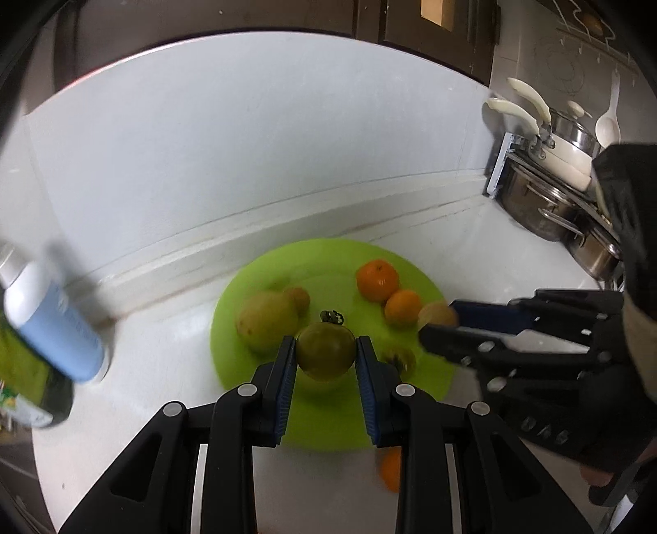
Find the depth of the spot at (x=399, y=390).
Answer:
0.074 m.
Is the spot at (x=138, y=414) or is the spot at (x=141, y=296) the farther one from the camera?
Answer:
The spot at (x=141, y=296).
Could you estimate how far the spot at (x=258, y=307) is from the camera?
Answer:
0.183 m.
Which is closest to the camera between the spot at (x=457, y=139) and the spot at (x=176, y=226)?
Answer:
The spot at (x=176, y=226).
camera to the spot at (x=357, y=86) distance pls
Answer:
0.213 m.
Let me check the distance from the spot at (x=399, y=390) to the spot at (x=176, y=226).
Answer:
0.243 m.
